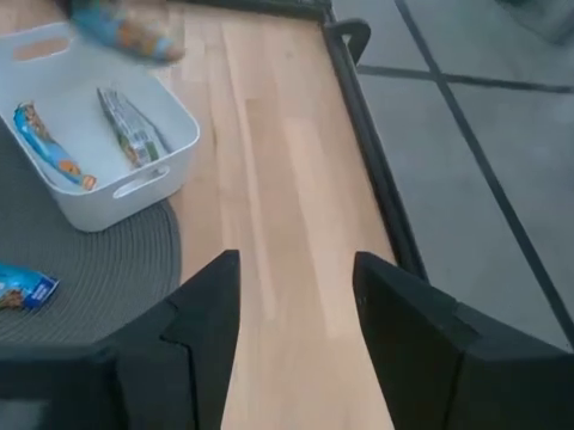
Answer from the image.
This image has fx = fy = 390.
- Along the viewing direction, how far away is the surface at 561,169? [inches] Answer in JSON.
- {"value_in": 84}
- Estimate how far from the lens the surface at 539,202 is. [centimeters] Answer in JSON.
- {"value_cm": 194}
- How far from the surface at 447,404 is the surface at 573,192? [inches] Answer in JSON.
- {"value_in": 97}
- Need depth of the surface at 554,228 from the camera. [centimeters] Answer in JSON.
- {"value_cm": 188}
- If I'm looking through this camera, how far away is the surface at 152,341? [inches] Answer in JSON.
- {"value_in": 2}
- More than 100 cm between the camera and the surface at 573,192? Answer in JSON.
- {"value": true}
